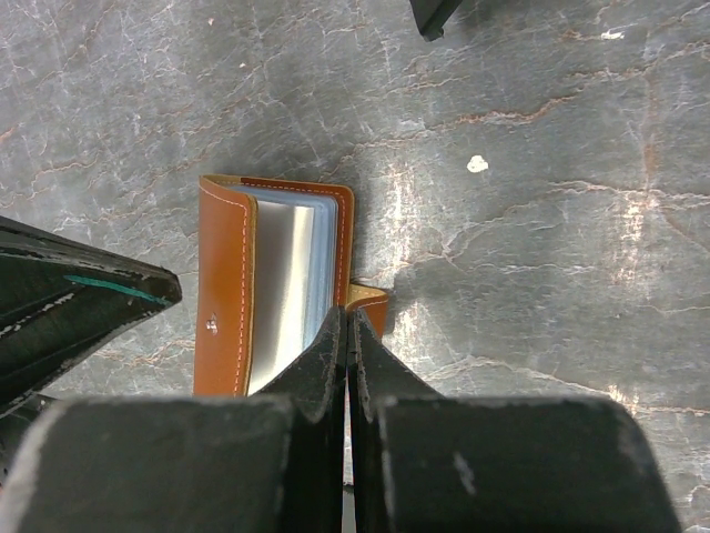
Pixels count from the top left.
Tell me how far into the scene the surface at (615, 479) sits, measured from the camera. No need to be exact. -> 30mm.
Tell me the distance from the viewpoint to the surface at (153, 249). No need to be exact. -> 237mm.
please estimate depth for the surface at (104, 31)
No need to be exact. -> 222mm.
The surface at (73, 142) closer than the surface at (293, 81)? -> Nope.
I'd like the distance from the camera to the surface at (325, 303). No need to be exact. -> 185mm.
